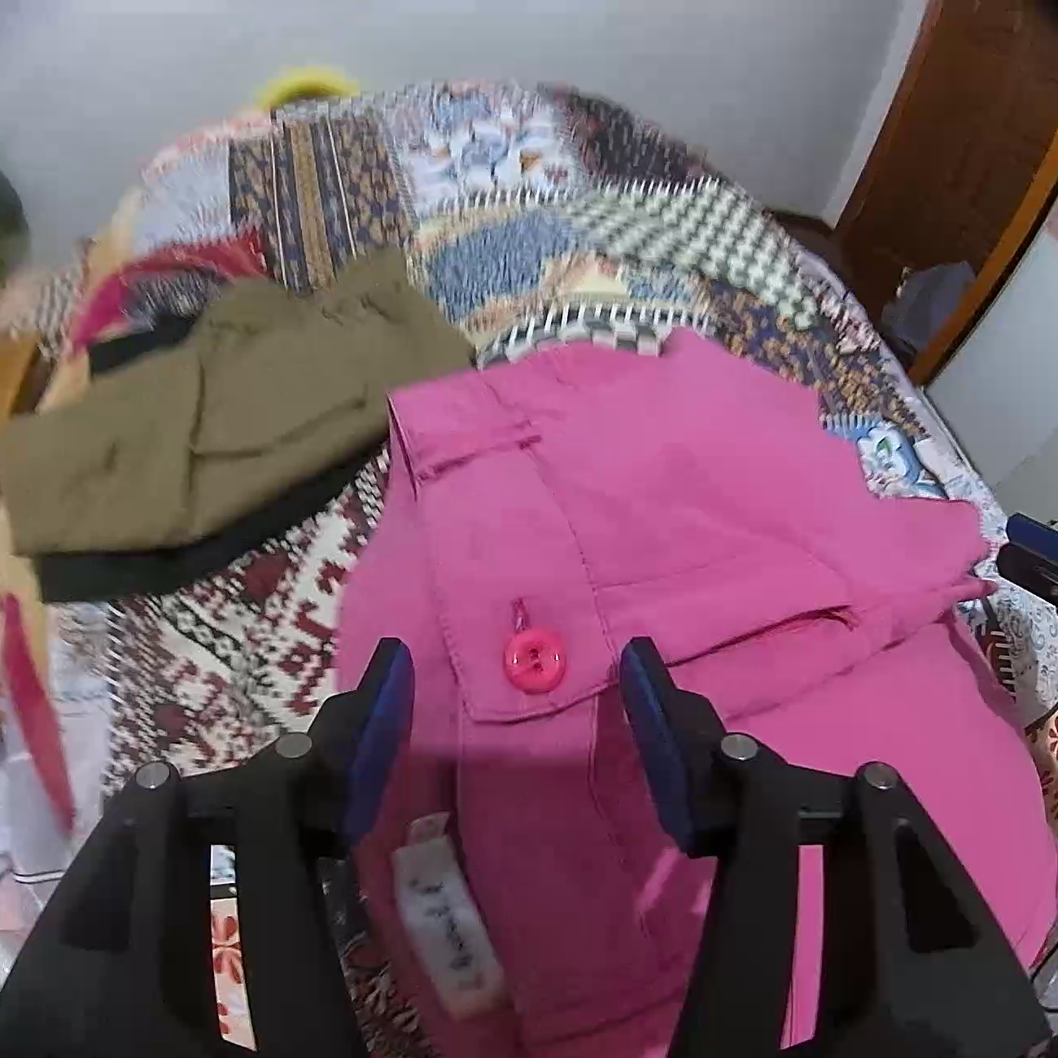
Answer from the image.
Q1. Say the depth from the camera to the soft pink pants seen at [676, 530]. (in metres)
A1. About 0.142 m.

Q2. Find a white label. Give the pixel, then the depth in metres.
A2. [445, 920], 0.094 m

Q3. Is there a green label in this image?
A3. no

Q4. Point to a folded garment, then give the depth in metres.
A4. [205, 440], 0.257 m

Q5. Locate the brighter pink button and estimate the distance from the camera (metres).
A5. [532, 662], 0.118 m

